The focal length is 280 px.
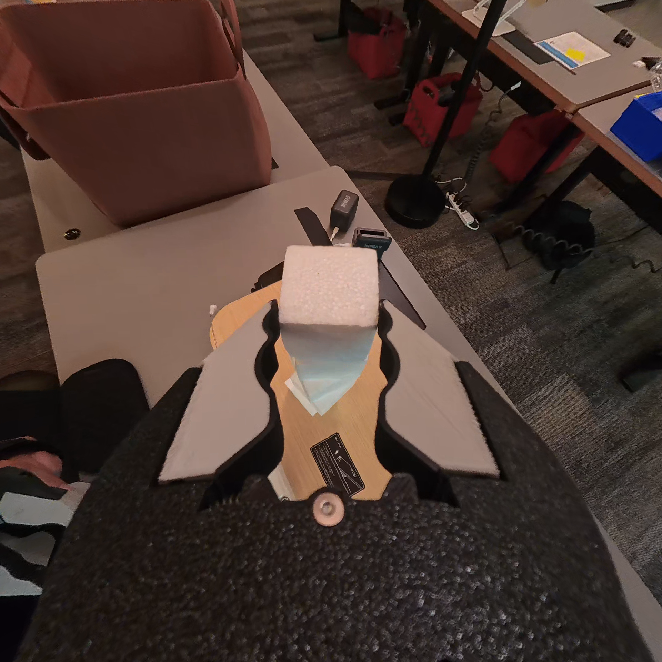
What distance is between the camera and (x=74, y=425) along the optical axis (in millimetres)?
472

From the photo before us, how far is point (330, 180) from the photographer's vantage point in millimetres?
758

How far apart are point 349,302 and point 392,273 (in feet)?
1.826

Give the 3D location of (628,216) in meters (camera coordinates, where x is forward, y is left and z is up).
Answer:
(1.922, -2.058, 0.796)

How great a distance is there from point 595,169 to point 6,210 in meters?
2.979

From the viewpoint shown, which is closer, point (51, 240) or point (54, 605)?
point (54, 605)

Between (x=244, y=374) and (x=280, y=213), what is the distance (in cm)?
69.6

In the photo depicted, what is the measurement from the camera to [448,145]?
6.787 ft

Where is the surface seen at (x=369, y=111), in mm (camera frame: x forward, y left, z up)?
(2154, -301, 1702)

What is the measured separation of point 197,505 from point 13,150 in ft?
9.324

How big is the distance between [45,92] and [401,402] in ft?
3.187

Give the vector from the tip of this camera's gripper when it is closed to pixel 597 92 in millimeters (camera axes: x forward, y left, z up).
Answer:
(979, -1088, 958)

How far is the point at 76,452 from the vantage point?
18.02 inches

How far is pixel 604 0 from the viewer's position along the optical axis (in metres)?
3.056

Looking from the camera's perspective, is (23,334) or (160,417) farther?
(23,334)

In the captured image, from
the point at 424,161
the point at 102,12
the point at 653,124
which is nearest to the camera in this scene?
the point at 102,12

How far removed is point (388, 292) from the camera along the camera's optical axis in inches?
25.26

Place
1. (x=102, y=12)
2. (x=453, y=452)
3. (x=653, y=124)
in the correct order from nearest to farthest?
(x=453, y=452) → (x=102, y=12) → (x=653, y=124)

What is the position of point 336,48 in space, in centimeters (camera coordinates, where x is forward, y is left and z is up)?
(245.7, -4.7, 249.7)

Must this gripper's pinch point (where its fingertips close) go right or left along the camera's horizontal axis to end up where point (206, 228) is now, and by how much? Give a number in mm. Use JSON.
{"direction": "left", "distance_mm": 300}

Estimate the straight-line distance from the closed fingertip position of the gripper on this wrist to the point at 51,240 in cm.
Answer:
86.2

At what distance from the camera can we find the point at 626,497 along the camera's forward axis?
4.095 feet

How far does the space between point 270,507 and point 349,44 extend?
334.7 centimetres

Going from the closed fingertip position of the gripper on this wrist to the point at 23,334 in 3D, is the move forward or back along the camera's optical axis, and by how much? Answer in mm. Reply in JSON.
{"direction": "forward", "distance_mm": 1163}

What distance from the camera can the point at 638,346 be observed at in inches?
60.79

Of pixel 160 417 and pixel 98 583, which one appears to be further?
pixel 160 417

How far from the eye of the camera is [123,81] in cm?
67.6
